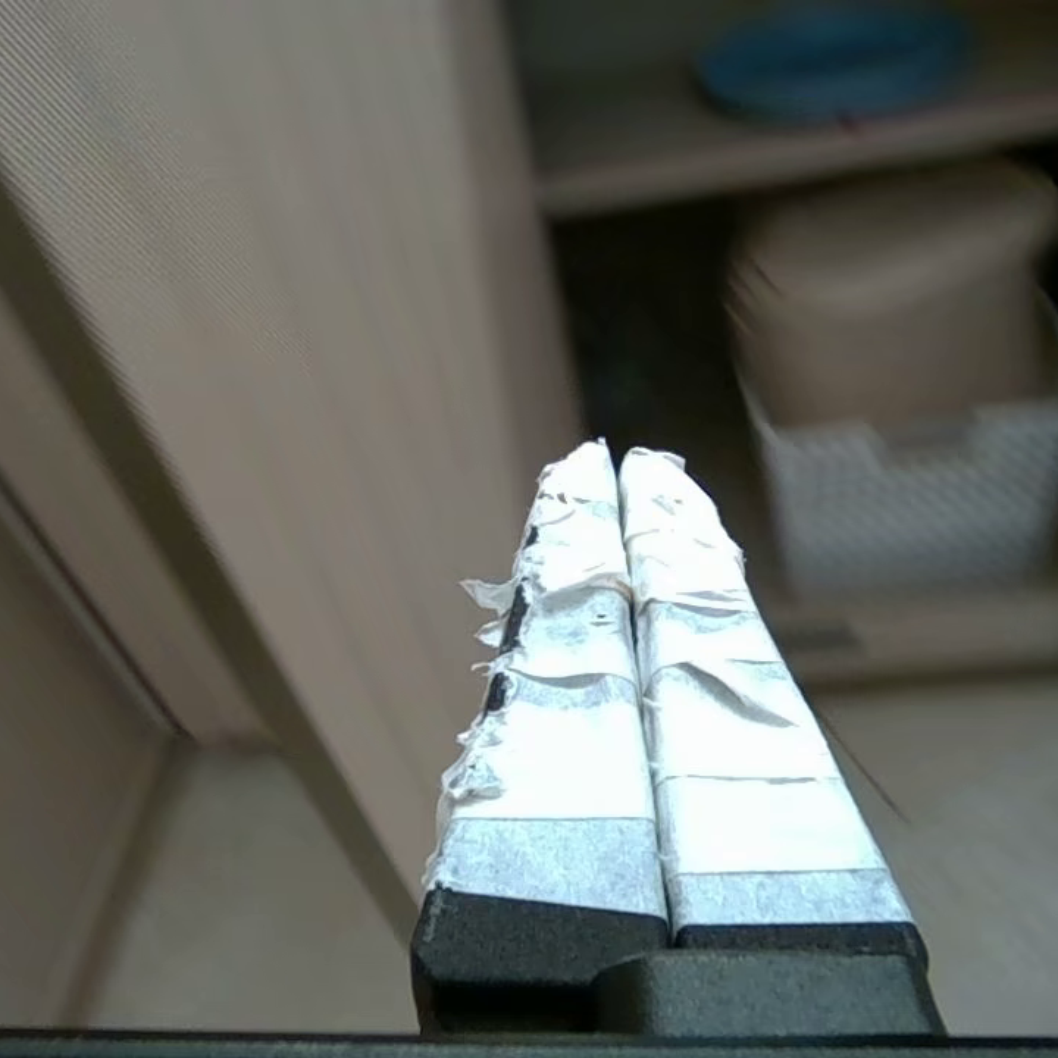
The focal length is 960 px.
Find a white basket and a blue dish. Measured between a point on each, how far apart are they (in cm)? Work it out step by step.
White basket: pixel (917, 504), depth ≈ 80.3 cm
Blue dish: pixel (891, 75), depth ≈ 65.0 cm
Offset in the image plane ≈ 30.0 cm
Depth offset = 80.3 − 65.0 = 15.3 cm
Total distance = √(offset in the image plane² + depth offset²) = √(30.0² + 15.3²) = 33.7 cm
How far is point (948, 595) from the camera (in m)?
0.83
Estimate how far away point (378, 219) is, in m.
0.38
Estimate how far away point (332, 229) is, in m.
0.34
